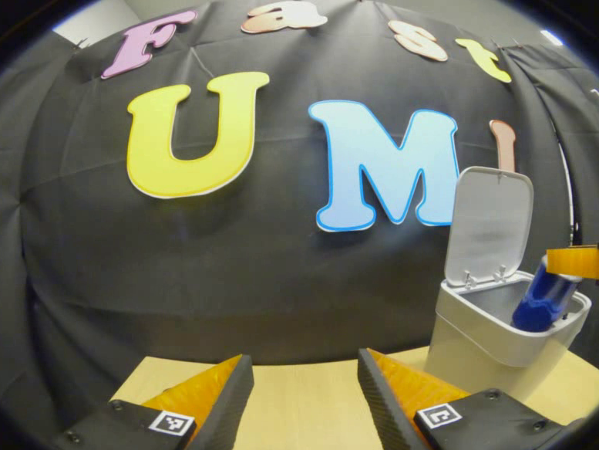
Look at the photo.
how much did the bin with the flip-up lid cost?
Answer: i can't tell the price of the bin from a photo.
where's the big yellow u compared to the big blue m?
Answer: the yellow u is to the left of the blue m.
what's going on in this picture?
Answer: a gripper's two jaws point over a light wooden table toward a black fabric backdrop with colorful letters, while a blue object is held at an open white bin on the right.
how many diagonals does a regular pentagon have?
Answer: a regular pentagon has five diagonals.
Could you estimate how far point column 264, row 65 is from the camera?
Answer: ~44.0 centimetres.
